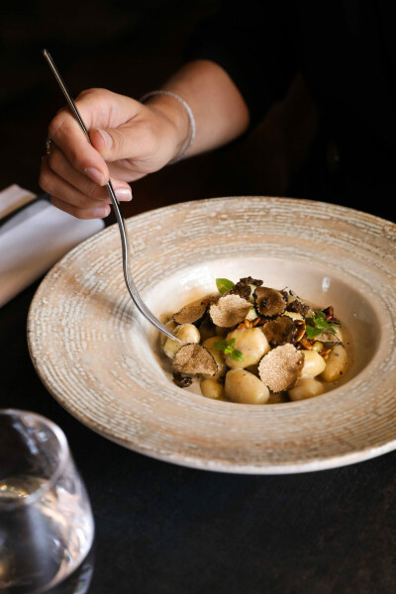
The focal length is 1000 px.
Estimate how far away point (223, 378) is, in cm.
62.2
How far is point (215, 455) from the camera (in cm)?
51.0
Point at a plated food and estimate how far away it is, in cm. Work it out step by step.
Location: (256, 346)
Edges: (163, 338), (346, 351)
Size in pixels = sqrt((346 - 163)**2 + (351 - 338)**2) = 183 px
Real size ~ 11.4 cm
Distance = focal length * real size / size in pixels = 1000 * 11.4 / 183 = 62.3 cm
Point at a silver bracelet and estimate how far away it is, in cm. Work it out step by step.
Location: (189, 118)
Edges: (162, 89), (190, 148)
Size in pixels = sqrt((190 - 162)**2 + (148 - 89)**2) = 65 px
Real size ~ 5.4 cm
Distance = focal length * real size / size in pixels = 1000 * 5.4 / 65 = 83.1 cm
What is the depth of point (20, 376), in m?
0.619
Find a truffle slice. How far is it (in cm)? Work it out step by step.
Location: (281, 367)
Edges: (267, 385), (296, 348)
Size in pixels = sqrt((296 - 267)**2 + (385 - 348)**2) = 47 px
Real size ~ 2.8 cm
Distance = focal length * real size / size in pixels = 1000 * 2.8 / 47 = 59.6 cm
